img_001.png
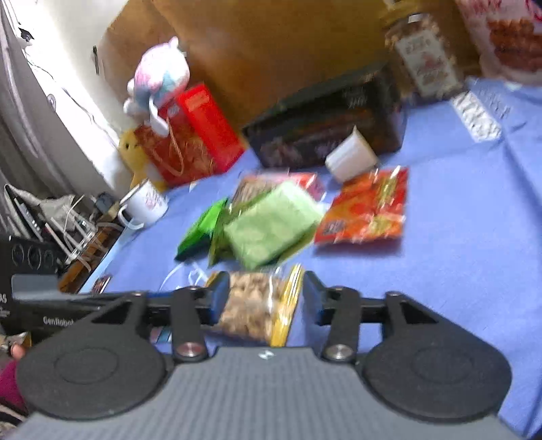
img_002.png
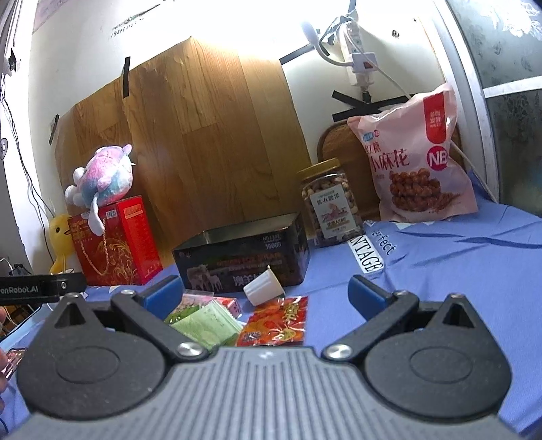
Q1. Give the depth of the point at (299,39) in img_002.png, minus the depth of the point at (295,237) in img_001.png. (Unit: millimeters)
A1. 266 mm

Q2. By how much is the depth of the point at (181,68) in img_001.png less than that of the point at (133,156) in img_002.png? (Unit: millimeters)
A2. 133 mm

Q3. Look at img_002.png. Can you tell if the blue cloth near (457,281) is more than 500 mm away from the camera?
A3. no

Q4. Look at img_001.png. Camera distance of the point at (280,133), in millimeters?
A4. around 305 mm

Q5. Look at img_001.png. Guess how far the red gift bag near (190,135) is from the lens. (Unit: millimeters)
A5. around 485 mm

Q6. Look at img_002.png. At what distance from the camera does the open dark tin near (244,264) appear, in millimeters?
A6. around 358 mm

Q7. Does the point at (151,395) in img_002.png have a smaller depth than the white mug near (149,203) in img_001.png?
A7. yes

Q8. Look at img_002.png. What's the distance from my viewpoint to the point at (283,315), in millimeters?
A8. around 257 mm

